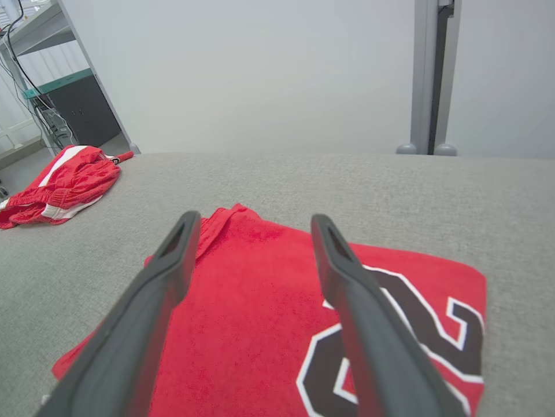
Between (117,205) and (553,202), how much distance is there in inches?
18.34

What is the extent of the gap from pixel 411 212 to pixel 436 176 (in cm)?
7.1

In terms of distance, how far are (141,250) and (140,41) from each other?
0.746 metres

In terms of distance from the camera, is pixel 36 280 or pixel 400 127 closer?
pixel 36 280

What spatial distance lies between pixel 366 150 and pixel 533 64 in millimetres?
305

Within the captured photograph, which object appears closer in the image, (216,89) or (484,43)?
(484,43)

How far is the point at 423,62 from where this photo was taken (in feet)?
1.681

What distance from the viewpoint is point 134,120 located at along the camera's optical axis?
3.210 feet

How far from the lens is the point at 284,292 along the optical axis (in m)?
0.173

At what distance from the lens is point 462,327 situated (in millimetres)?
139

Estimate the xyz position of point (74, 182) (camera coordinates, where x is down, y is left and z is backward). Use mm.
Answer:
(-43, 335, -435)

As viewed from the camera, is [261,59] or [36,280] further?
[261,59]

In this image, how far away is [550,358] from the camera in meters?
0.141

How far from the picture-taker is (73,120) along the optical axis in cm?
174.9

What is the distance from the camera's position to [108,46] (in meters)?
0.819

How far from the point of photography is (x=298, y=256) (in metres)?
0.198

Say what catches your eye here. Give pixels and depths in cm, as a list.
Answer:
- garment [248,289]: 18.1 cm

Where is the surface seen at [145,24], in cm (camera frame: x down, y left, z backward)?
(-49.4, 35.1, -71.1)
